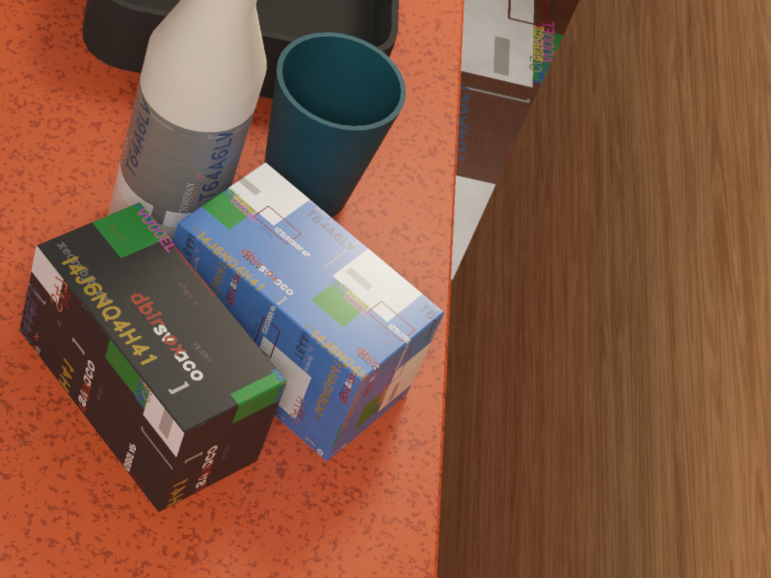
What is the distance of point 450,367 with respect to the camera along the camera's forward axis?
5.457 ft

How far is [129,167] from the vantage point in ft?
3.466

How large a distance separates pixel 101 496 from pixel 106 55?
11.68 inches

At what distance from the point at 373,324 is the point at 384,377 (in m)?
0.028

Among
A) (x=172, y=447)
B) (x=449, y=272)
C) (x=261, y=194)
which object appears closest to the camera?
(x=172, y=447)

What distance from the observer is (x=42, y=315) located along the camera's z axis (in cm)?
102.4

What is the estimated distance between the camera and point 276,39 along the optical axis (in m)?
1.166

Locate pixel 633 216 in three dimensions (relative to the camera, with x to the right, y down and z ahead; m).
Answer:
(0.149, -0.044, 1.223)

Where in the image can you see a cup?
(334, 95)

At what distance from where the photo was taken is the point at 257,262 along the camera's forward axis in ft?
3.365

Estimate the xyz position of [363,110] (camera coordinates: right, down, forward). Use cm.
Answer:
(-1.2, -10.0, 114.3)

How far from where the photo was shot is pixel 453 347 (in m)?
1.669

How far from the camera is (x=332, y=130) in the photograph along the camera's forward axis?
107.9 cm

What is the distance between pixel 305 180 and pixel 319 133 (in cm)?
4.4

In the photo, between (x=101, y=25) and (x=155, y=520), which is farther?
(x=101, y=25)

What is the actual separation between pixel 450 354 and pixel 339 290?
0.653 meters

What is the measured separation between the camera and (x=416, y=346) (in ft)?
3.408

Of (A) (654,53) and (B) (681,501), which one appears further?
(A) (654,53)
